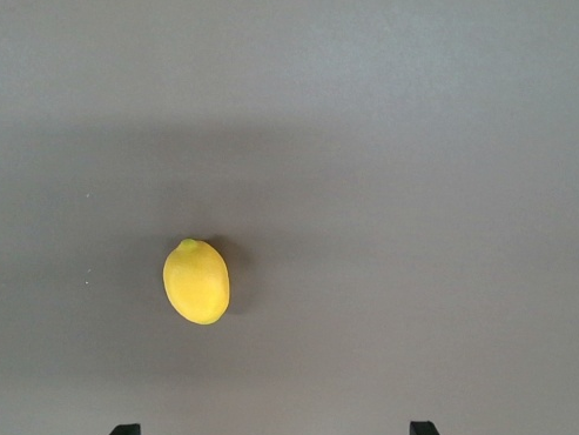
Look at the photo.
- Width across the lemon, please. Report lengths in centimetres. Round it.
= 6
